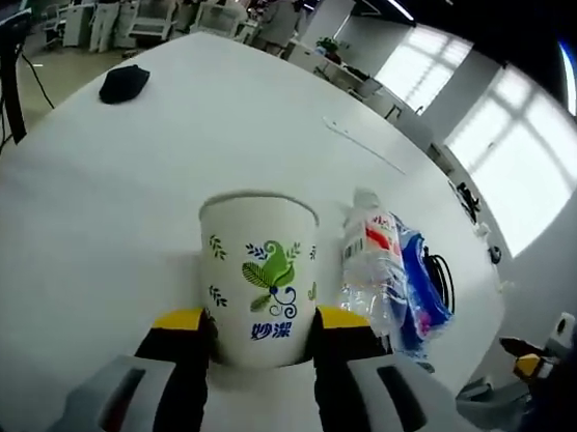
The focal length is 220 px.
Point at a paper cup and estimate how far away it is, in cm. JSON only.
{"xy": [257, 235], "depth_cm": 9.3}
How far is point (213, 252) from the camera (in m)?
0.099
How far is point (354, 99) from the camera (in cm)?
86.1
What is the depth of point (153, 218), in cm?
15.9
